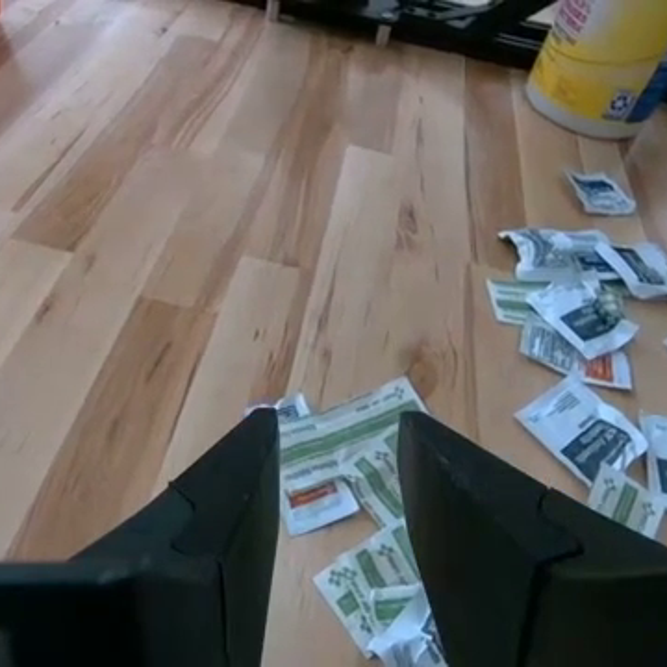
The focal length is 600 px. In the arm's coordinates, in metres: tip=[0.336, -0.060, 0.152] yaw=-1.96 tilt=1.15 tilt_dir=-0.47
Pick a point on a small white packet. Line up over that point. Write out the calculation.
Small white packet: at (577, 425)
Spot straight below the gripper: below the image
Offset right in the image: about 0.157 m
Offset up in the image: about 0.118 m
Image right, in the arm's axes = (cos(yaw), sin(yaw)) = (cos(-1.96), sin(-1.96)) = (-0.379, -0.925)
Image up, in the arm's axes = (-sin(yaw), cos(yaw)) = (0.925, -0.379)
Move = offset right * image right + offset up * image up = 0.157 * (-0.379, -0.925) + 0.118 * (0.925, -0.379) = (0.050, -0.190) m
Target = tip + move = (0.336, -0.060) + (0.050, -0.190) = (0.386, -0.250) m
Distance to move = sqrt(0.050^2 + (-0.190)^2) = 0.196 m
Lined up before moving (within 0.02 m)? 0.196 >= 0.02, so no
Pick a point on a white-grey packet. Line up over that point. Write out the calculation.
White-grey packet: at (603, 195)
Spot straight below the gripper: below the image
Offset right in the image: about 0.238 m
Offset up in the image: about 0.323 m
Image right, in the arm's axes = (cos(yaw), sin(yaw)) = (cos(-1.96), sin(-1.96)) = (-0.379, -0.925)
Image up, in the arm's axes = (-sin(yaw), cos(yaw)) = (0.925, -0.379)
Move = offset right * image right + offset up * image up = 0.238 * (-0.379, -0.925) + 0.323 * (0.925, -0.379) = (0.209, -0.343) m
Target = tip + move = (0.336, -0.060) + (0.209, -0.343) = (0.545, -0.403) m
Distance to move = sqrt(0.209^2 + (-0.343)^2) = 0.402 m
Lined up before moving (within 0.02 m)? 0.402 >= 0.02, so no
